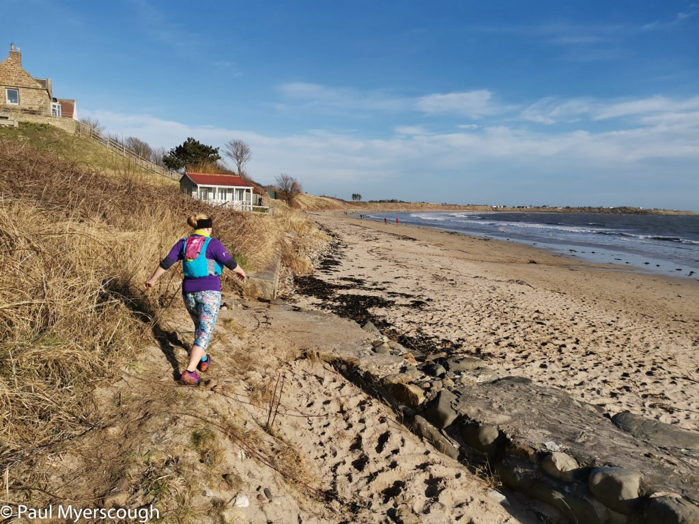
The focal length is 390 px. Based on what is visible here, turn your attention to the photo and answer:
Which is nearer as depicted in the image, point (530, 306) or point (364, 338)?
point (364, 338)

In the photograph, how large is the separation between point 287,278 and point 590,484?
8.12 metres

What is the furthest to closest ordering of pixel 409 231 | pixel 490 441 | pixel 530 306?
pixel 409 231
pixel 530 306
pixel 490 441

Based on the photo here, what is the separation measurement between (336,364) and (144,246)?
9.52 ft

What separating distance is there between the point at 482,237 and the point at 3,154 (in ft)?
89.6

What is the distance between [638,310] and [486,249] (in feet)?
40.0

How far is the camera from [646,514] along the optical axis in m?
2.64

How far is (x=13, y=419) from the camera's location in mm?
2445

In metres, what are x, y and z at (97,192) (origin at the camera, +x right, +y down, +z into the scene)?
(-3.90, -1.08, 6.08)

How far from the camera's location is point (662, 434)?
3604mm

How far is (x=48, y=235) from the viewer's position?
3805 mm

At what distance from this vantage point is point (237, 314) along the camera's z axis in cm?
574

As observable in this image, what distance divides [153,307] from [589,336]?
7.06 metres

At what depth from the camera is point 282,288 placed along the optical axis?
9062 mm

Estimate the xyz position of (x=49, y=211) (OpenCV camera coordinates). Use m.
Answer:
(-3.54, -0.60, 4.64)

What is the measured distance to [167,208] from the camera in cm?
741

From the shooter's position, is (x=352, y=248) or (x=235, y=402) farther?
(x=352, y=248)

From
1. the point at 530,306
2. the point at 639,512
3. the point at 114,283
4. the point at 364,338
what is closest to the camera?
the point at 639,512

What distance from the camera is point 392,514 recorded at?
289 centimetres

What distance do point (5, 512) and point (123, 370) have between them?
1474mm

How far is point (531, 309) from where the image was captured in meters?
8.59

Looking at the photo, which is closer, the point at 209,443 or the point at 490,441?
the point at 209,443

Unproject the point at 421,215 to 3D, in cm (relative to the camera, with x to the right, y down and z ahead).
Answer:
(1459, -947, 7969)
